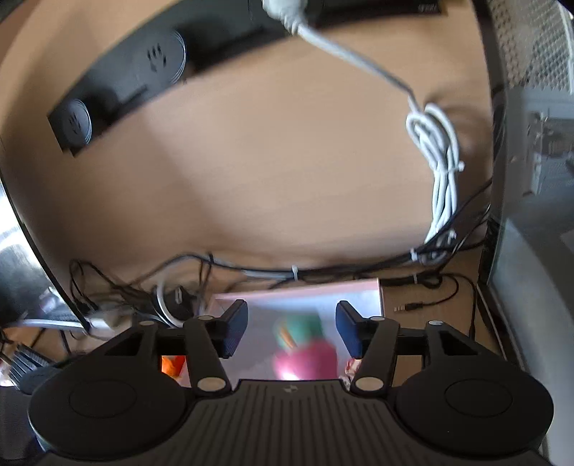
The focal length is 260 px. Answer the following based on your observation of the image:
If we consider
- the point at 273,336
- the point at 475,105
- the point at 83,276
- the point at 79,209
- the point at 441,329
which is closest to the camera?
the point at 441,329

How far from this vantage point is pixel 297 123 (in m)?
0.249

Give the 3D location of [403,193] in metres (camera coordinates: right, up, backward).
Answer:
(0.125, 0.054, -0.278)

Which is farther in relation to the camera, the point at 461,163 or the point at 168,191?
the point at 168,191

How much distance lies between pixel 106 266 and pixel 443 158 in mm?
556

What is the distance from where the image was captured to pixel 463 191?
10.17 inches

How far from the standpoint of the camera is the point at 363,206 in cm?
29.5

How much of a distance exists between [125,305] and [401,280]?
19.46 inches

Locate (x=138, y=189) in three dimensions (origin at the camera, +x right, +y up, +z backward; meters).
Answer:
(-0.208, 0.072, -0.319)

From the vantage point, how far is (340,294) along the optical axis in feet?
0.888

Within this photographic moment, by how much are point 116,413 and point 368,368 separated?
0.062m

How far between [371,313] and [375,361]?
224 millimetres

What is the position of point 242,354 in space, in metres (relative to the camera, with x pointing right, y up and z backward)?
(-0.058, -0.133, -0.298)

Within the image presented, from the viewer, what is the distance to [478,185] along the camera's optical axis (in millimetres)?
249

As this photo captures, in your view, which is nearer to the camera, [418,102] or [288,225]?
[418,102]

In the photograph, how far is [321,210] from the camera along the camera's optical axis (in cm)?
30.7

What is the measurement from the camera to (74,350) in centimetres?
40.3

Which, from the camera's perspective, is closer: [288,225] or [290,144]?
[290,144]

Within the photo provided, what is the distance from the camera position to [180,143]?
274 mm

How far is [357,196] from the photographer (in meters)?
0.289

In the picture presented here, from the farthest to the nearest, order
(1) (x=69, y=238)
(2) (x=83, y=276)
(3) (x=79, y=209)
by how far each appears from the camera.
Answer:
(2) (x=83, y=276), (1) (x=69, y=238), (3) (x=79, y=209)

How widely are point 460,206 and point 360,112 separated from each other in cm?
14.4

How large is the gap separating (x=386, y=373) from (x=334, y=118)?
239 mm
